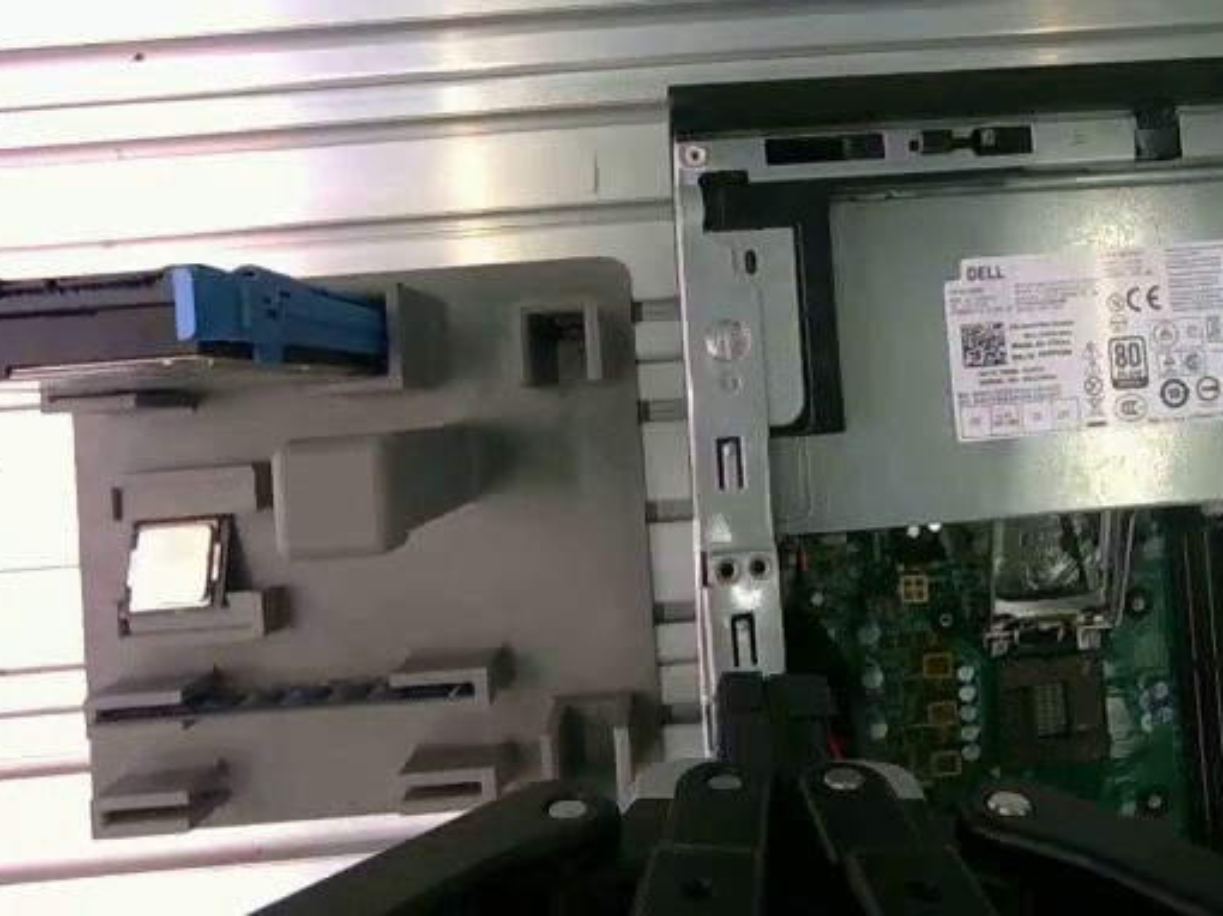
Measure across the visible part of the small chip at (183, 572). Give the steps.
Actual span ≈ 3.7 cm
Endpoints: (126, 578), (227, 568)
Apparent span = √((227 − 126)² + (578 − 568)²) = 101 px
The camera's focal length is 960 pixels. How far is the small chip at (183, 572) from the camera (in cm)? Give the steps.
Depth = focal length × actual span ÷ apparent span = 960 × 3.7 ÷ 101 = 35.2 cm
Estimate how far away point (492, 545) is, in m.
0.366
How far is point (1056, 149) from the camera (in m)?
0.214
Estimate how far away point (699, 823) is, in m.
0.103
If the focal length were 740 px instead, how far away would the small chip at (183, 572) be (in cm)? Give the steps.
Depth = focal length × actual span ÷ apparent span = 740 × 3.7 ÷ 101 = 27.1 cm
